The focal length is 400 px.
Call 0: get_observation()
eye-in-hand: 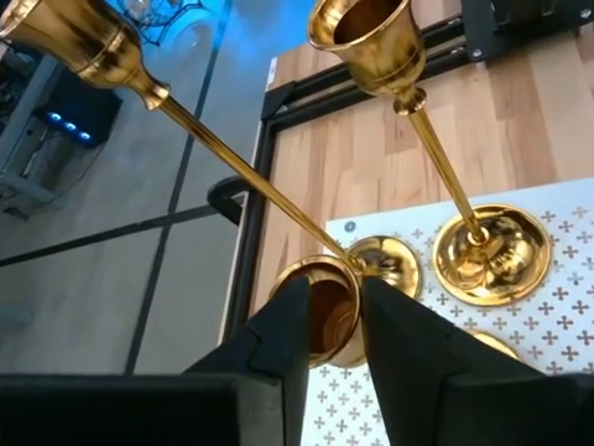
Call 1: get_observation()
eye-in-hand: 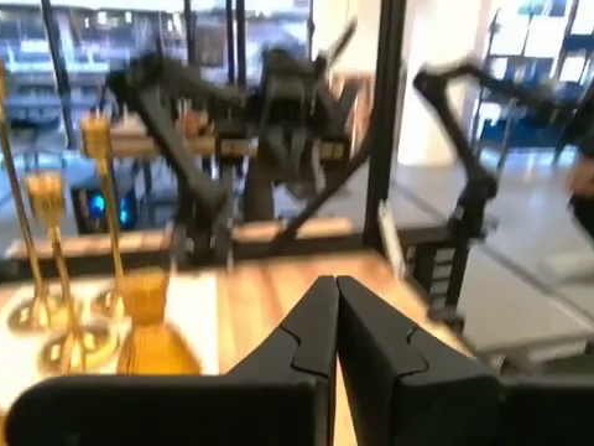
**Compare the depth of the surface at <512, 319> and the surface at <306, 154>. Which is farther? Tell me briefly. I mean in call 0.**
Looks like the surface at <306, 154>.

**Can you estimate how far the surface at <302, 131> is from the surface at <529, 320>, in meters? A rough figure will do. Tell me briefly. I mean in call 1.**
About 2.14 metres apart.

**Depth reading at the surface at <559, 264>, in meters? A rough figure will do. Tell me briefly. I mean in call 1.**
Estimated at 0.98 metres.

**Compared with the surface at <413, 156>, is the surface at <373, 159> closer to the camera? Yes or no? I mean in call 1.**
Yes

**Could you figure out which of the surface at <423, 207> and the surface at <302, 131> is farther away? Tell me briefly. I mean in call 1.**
The surface at <423, 207>, I'd say.

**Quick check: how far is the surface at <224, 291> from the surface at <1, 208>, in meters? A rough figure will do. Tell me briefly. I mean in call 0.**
Straight line: 2.63 metres.

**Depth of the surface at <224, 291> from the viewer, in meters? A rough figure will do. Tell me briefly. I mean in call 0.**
1.77 metres or so.

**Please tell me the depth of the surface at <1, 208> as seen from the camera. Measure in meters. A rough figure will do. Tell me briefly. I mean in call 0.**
The surface at <1, 208> sits about 3.29 metres away.

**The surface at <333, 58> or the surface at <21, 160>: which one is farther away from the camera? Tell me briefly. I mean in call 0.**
The surface at <21, 160> sits farther back.

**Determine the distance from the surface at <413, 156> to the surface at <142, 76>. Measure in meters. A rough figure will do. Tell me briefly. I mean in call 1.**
The distance is about 4.35 metres.

